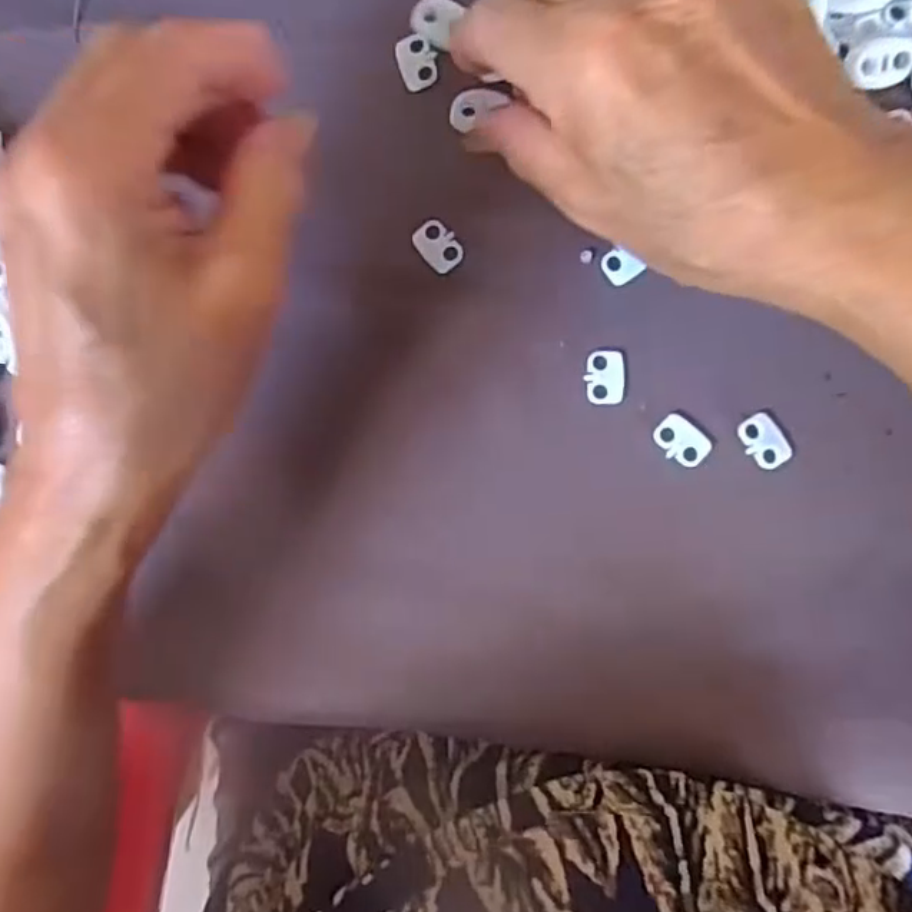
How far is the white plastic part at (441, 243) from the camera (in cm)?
28.5
